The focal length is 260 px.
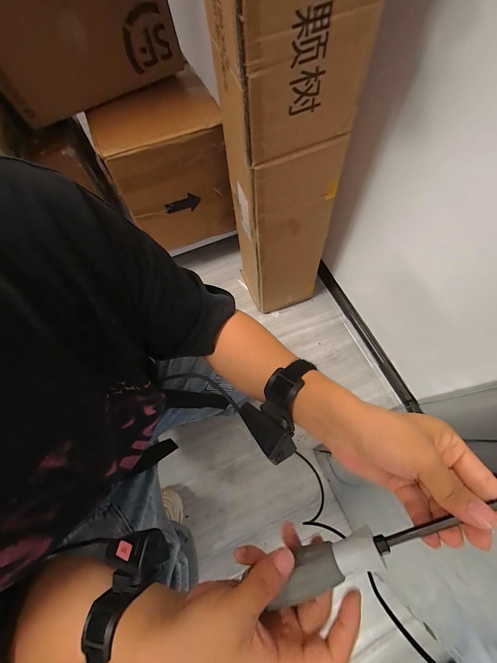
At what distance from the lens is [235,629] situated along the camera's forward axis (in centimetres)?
16.9

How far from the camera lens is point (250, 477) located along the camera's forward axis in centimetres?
75.6

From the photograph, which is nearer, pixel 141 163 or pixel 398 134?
pixel 398 134

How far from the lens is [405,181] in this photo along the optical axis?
2.007 ft

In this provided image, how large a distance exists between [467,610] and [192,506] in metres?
0.62

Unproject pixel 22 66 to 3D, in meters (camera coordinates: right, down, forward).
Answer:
(-0.473, -0.556, 0.549)

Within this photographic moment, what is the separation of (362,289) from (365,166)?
34.6 centimetres

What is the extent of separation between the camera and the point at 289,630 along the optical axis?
0.633 ft

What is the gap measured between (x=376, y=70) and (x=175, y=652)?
0.73 m

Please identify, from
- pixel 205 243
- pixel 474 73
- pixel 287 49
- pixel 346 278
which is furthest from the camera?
pixel 205 243

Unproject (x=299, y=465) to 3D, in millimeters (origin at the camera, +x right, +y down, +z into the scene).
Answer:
(148, 393, 769)

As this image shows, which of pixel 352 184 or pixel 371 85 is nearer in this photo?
pixel 371 85

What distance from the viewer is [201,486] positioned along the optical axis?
0.75m

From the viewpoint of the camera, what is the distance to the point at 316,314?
0.95m

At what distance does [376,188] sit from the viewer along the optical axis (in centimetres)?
65.7

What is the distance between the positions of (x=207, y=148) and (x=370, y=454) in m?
0.71

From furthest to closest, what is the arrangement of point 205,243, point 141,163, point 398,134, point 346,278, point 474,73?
point 205,243
point 346,278
point 141,163
point 398,134
point 474,73

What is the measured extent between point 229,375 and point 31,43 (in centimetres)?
78.2

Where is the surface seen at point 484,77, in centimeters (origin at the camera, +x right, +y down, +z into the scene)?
(38.0, -40.8, 42.1)

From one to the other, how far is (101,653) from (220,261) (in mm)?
1009

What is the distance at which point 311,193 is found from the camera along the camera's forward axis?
0.56 m

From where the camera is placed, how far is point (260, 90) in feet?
1.19
